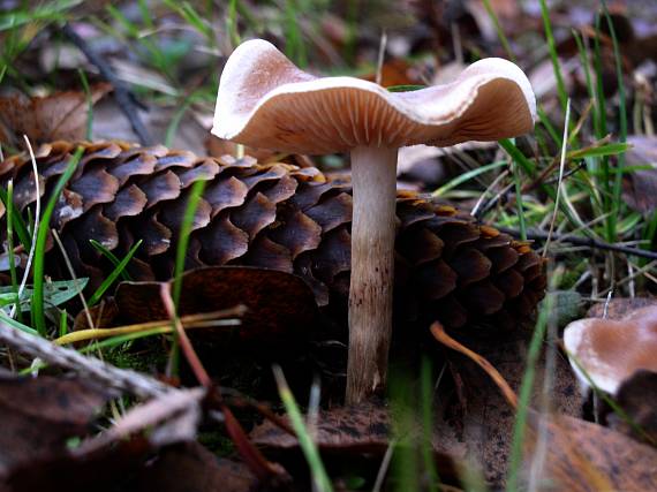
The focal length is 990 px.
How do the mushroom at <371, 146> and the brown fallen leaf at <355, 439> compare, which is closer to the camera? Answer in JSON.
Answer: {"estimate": "brown fallen leaf"}
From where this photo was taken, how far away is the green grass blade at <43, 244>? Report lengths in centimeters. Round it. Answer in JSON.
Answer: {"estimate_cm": 17}
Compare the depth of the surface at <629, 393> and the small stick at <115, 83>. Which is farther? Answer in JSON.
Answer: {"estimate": "small stick at <115, 83>"}
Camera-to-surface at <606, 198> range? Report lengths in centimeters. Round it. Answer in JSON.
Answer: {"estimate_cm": 23}
